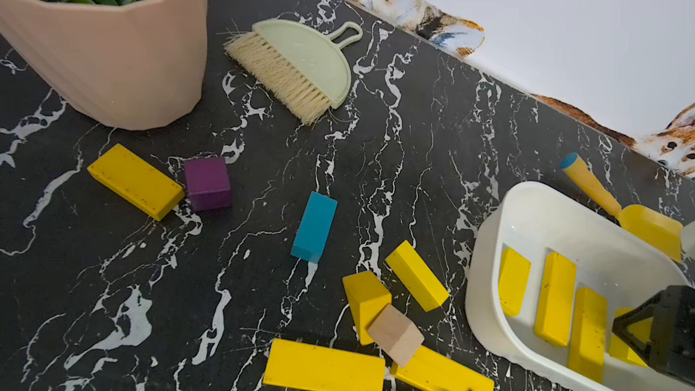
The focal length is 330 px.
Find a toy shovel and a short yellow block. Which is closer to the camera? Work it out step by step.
Toy shovel: at (644, 222), depth ~ 44.5 cm
Short yellow block: at (307, 367), depth ~ 24.4 cm
Comparison: 24.4 < 44.5
Answer: short yellow block
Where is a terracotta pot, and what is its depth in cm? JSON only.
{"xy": [120, 58], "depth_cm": 20.4}
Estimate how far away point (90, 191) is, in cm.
25.2
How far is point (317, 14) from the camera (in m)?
0.40
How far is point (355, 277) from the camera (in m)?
0.29
